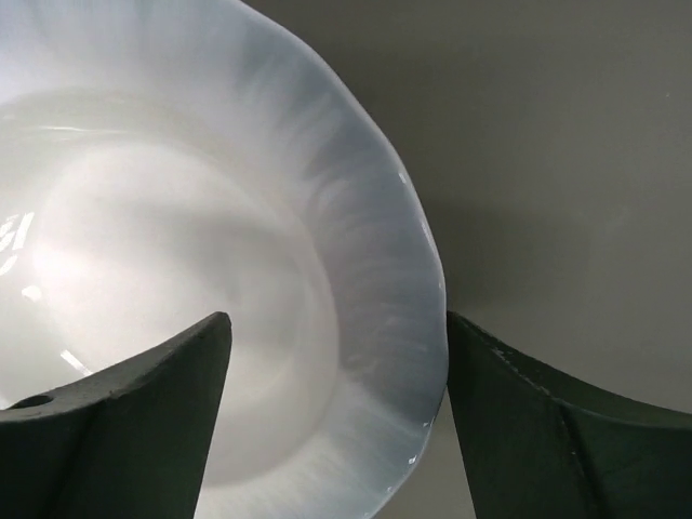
Along the approach direction, how far must the gripper still advance to reach the white shallow bowl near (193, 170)?
(A) 0.020 m (B) 0.009 m (C) 0.031 m (D) 0.014 m
Answer: C
Relative to the hand, does the white shallow bowl fall on the left or right?
(A) left (B) right
Answer: A
